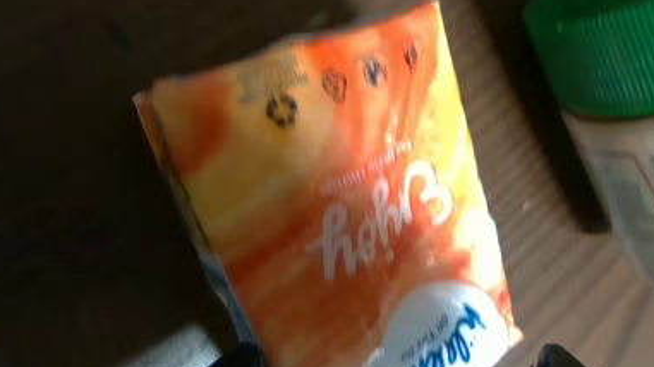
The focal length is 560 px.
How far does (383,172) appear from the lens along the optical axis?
3.67 inches

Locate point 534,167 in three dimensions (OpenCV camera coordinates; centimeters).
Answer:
(5.8, -0.5, 15.0)

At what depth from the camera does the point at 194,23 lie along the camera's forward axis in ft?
0.351

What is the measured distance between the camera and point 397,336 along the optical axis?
9.6 centimetres

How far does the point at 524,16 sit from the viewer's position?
13.0 cm

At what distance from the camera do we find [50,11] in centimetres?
9.7

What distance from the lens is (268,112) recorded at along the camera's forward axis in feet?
0.281

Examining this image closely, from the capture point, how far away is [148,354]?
0.109 metres

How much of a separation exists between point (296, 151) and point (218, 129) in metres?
0.012

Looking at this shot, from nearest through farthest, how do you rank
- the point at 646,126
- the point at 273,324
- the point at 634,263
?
1. the point at 273,324
2. the point at 646,126
3. the point at 634,263

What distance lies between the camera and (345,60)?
90mm

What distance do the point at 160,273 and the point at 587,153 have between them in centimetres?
10.1

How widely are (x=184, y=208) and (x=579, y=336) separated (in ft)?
0.432

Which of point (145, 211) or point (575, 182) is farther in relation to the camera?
point (575, 182)

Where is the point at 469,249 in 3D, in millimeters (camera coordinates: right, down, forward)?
(27, 12, 103)

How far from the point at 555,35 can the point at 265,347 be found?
8.7 cm

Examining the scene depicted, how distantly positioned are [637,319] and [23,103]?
0.185 metres

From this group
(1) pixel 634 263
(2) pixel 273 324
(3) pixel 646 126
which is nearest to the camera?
(2) pixel 273 324

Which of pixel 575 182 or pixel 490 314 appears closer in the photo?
pixel 490 314

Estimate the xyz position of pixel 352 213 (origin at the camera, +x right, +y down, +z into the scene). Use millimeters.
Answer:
(4, 5, 91)

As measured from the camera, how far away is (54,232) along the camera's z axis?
10.0 cm

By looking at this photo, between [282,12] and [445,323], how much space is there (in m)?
0.069

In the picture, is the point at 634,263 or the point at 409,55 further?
the point at 634,263
